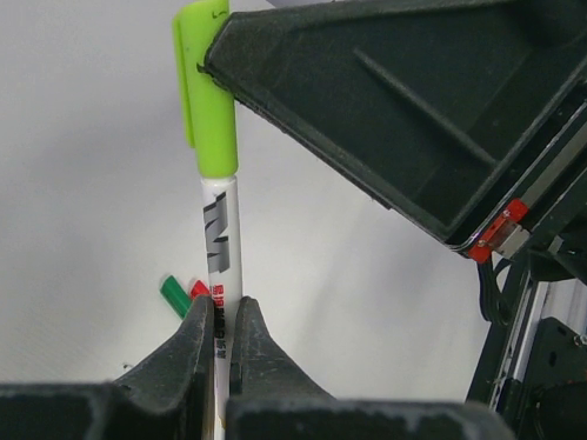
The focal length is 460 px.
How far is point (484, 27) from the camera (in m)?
0.113
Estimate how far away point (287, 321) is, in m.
0.367
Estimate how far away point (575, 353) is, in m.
0.430
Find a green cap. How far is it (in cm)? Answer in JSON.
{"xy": [208, 105], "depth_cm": 11.1}
